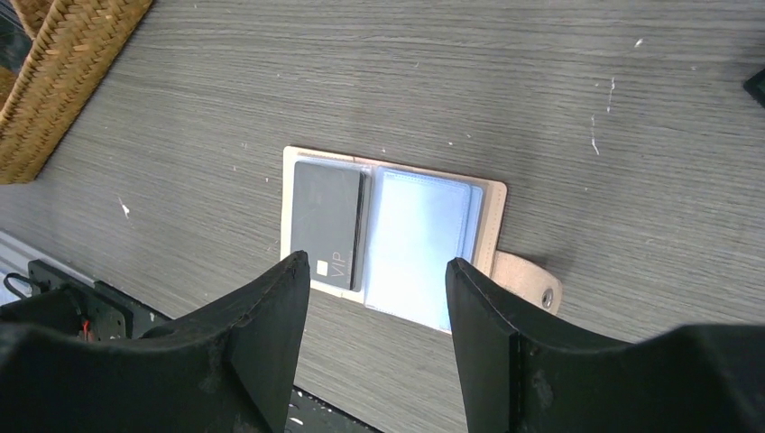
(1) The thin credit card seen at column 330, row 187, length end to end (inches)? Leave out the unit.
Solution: 3.4
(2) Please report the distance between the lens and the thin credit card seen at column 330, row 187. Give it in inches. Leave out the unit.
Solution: 10.5
